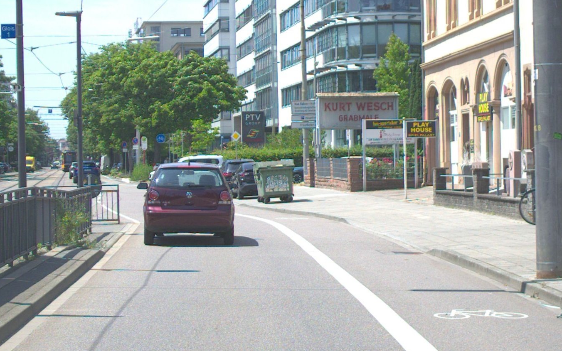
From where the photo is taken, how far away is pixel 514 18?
1743 inches

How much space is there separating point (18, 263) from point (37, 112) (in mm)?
3472

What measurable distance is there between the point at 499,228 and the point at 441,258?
255 inches

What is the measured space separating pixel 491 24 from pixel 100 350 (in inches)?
1502

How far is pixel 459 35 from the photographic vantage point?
5269 centimetres

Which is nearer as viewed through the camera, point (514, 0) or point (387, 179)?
point (514, 0)

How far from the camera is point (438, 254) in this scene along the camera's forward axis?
2337 cm

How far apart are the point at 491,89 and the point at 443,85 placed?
8243mm

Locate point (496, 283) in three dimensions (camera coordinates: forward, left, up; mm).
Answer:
(17712, -2671, -1329)

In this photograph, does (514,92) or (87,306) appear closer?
(87,306)

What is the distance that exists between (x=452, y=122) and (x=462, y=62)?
5.18 m

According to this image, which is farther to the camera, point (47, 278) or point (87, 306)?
point (47, 278)

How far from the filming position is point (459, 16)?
53.1 metres

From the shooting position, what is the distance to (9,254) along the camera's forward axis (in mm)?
16060

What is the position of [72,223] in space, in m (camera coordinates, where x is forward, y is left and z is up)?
(22.20, 3.25, -0.74)

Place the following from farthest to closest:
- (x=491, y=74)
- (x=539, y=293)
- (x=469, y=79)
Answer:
(x=469, y=79), (x=491, y=74), (x=539, y=293)

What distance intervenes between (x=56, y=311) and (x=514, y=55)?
3230 centimetres

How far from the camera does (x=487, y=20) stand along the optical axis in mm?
47853

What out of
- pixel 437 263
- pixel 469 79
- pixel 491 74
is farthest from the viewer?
pixel 469 79

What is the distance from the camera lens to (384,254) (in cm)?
2311

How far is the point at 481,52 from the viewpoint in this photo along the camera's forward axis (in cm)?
4891

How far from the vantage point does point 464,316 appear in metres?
14.0

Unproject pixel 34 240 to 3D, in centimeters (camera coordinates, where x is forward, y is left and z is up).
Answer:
(1836, 318, -84)
